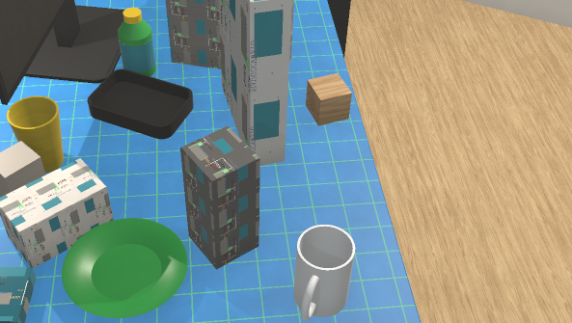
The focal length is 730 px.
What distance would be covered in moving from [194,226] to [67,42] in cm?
51.8

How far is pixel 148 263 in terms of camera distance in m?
0.989

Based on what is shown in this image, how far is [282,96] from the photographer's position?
1.048m

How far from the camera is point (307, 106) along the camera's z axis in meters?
1.235

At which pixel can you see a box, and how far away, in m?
[255,47], 0.973 m

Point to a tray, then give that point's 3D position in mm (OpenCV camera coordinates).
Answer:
[141,103], at (-245, -98, 1226)

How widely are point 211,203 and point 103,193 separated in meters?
0.183

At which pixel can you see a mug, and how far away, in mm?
(319, 281), 887 mm

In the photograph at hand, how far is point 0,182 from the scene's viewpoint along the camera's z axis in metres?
1.024

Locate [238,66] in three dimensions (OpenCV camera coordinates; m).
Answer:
(-0.070, -0.141, 1.076)

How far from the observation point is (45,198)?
0.967 m

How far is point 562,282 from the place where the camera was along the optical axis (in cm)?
210.4

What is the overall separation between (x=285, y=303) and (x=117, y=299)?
221mm

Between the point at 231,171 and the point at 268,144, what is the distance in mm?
233

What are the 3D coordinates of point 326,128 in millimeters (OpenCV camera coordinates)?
(67, -54, 1202)

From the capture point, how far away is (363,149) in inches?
46.04

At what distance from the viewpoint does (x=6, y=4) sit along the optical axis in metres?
1.025
